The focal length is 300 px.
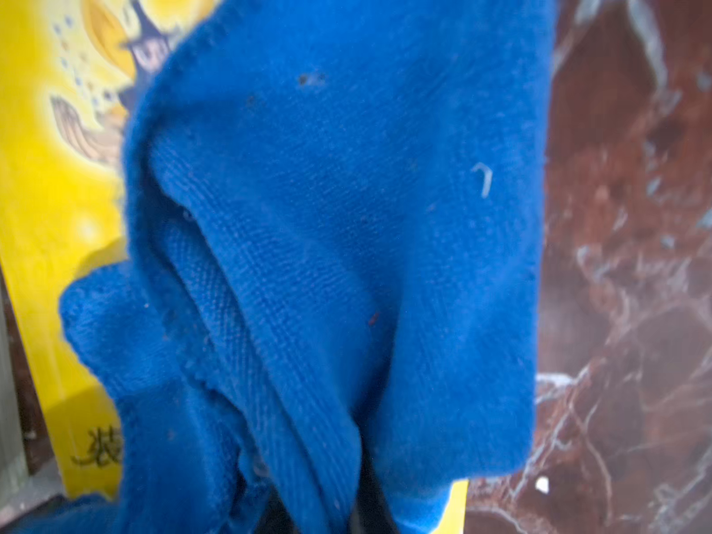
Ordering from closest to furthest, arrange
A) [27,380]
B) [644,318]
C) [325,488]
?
[325,488]
[27,380]
[644,318]

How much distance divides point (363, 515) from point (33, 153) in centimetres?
11.9

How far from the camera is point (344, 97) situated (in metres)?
0.075

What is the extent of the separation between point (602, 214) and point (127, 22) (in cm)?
15.1

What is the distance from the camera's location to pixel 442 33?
0.072 metres

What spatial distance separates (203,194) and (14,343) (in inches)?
3.81

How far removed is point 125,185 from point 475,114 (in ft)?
0.301

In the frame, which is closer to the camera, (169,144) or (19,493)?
(169,144)

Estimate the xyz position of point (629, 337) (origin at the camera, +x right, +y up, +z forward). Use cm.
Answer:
(10.1, -2.5, 12.3)

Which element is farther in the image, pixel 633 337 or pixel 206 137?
pixel 633 337

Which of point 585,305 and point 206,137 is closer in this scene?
point 206,137

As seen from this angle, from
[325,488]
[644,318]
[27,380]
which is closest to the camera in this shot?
[325,488]

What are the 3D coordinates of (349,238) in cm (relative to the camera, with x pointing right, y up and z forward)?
(-0.2, 0.7, 8.1)

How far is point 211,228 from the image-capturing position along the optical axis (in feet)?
0.226

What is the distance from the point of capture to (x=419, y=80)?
0.075 meters

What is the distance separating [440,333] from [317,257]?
37mm

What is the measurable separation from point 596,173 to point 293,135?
3.85 inches

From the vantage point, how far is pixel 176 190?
70mm

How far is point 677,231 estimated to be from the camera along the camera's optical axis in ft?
0.373

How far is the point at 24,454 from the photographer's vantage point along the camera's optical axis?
0.105 meters

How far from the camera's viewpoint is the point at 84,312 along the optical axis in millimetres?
78

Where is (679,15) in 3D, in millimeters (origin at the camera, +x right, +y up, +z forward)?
(92, 67, 96)

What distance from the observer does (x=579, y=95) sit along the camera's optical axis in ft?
0.322
